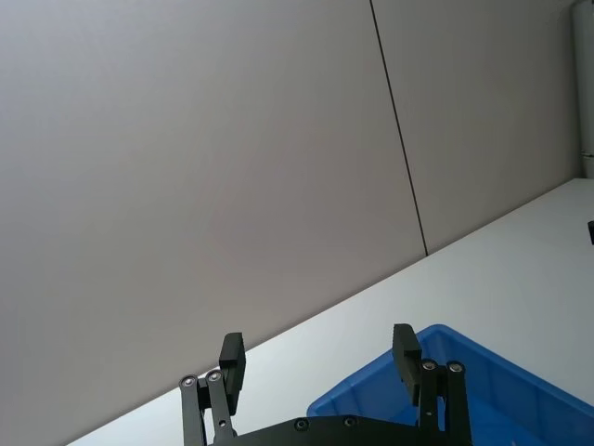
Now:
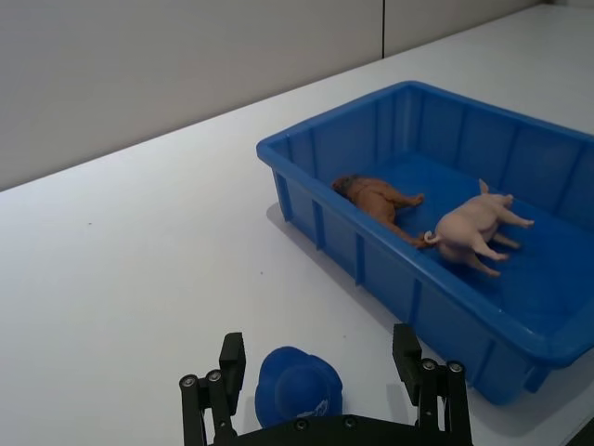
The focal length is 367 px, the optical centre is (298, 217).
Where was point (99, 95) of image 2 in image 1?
[191, 331]
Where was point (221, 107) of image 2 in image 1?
[287, 322]
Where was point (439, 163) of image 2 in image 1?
[480, 400]
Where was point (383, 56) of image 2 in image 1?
[427, 253]
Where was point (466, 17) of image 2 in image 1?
[501, 204]
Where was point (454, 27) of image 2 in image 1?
[491, 214]
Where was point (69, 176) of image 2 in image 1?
[165, 402]
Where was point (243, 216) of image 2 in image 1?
out of view
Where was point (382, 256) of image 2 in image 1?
out of view
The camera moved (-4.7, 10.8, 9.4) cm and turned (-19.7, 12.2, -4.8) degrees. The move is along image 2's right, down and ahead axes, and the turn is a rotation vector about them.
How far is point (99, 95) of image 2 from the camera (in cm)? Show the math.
In image 1: (191, 331)
Lens distortion: small
Corrected for the turn = (191, 331) rotated by (19.7, -12.2, 4.8) degrees = (101, 192)
Parallax in y = 192 − 95 = 97 px
Pixels from centre = 192 − 217 = -25 px
Depth = (focal length × move down − pixels from centre × move ahead) / parallax = (367 × 10.8 − (-25) × 9.4) / 97 = (3963.6 − (-235)) / 97 = 4198.6 / 97 = 43.3 cm
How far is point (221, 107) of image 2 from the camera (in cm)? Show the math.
In image 1: (287, 322)
Lens distortion: small
Corrected for the turn = (287, 322) rotated by (19.7, -12.2, 4.8) degrees = (205, 189)
Parallax in y = 189 − 107 = 82 px
Pixels from centre = 189 − 217 = -28 px
Depth = (focal length × move down − pixels from centre × move ahead) / parallax = (367 × 10.8 − (-28) × 9.4) / 82 = (3963.6 − (-263.2)) / 82 = 4226.8 / 82 = 51.5 cm
